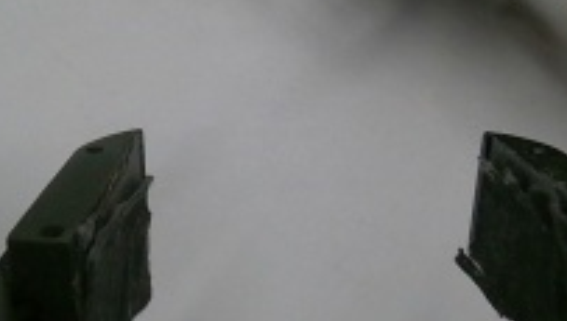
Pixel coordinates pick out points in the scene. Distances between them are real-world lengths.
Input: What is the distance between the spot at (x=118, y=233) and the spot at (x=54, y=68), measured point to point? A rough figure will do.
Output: The distance is about 13 cm.
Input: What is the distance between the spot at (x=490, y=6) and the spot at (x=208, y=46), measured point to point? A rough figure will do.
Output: The distance is about 15 cm.
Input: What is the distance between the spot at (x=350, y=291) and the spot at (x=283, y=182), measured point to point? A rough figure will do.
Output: The distance is about 4 cm.
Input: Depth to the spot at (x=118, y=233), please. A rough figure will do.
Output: Approximately 9 cm.
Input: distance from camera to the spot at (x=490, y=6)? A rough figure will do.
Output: Roughly 30 cm from the viewpoint.
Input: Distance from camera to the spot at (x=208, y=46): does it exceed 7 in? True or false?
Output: True.
